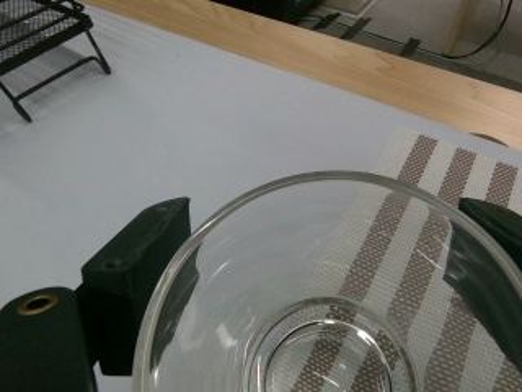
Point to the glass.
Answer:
(331,246)

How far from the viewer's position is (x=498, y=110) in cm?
23.8

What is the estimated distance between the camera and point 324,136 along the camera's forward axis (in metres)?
0.212

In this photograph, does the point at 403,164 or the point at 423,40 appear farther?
the point at 423,40

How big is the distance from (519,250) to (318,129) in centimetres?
15.7

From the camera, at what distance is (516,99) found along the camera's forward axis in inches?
9.57

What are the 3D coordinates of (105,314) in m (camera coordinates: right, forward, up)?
(-0.029, 0.068, -0.022)

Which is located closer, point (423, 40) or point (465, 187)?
point (465, 187)

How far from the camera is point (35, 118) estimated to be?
0.802 feet

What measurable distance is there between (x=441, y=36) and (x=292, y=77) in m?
1.398

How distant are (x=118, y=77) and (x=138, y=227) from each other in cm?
21.8

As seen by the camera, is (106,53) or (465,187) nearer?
(465,187)

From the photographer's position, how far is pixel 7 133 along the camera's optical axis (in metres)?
0.238

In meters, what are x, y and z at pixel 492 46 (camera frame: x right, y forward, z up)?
(0.880, 1.269, 0.571)

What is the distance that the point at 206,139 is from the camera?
21.9 cm

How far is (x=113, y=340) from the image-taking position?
69 millimetres

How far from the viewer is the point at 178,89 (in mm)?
250

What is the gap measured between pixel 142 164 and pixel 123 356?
156 millimetres
